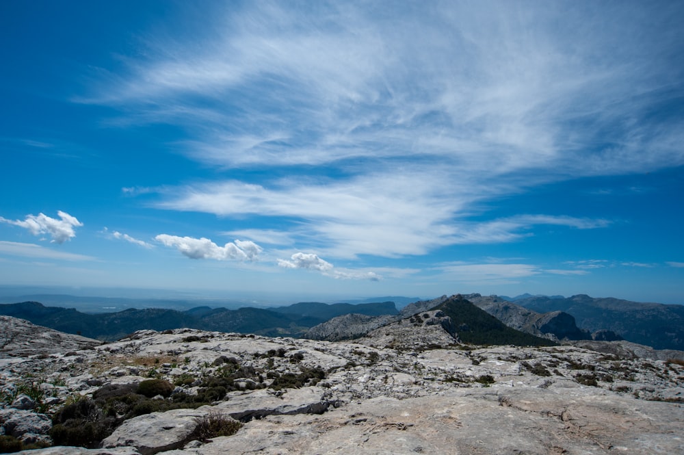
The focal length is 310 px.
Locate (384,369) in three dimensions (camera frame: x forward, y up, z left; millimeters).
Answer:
(27125, -12332, -3723)

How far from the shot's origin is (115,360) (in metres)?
29.5

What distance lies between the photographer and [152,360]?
29.0 m

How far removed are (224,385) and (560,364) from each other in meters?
33.7

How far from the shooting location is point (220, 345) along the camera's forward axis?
121 feet

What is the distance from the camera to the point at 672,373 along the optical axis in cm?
2861

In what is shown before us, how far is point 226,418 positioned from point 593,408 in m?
15.6

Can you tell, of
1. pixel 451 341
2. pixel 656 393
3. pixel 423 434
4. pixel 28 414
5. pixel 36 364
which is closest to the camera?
pixel 423 434

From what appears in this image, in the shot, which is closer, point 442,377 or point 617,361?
point 442,377

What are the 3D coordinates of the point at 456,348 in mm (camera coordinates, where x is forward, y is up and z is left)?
(52125, -20264, -19176)

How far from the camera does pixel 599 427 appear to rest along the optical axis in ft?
37.7

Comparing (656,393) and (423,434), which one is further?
(656,393)

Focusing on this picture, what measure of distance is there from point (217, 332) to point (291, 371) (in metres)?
30.3

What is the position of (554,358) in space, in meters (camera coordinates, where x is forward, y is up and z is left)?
(36.41, -15.35, -24.83)

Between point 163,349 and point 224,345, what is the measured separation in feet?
21.1

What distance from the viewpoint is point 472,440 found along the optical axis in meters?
10.6

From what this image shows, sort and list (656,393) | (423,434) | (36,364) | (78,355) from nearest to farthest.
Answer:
1. (423,434)
2. (656,393)
3. (36,364)
4. (78,355)

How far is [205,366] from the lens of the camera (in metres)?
27.1

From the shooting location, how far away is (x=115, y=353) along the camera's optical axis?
3325cm

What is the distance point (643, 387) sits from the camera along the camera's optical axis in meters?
21.5

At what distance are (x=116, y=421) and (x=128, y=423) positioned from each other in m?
1.25

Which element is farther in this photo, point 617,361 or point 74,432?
point 617,361

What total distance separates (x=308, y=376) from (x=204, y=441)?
12.4m
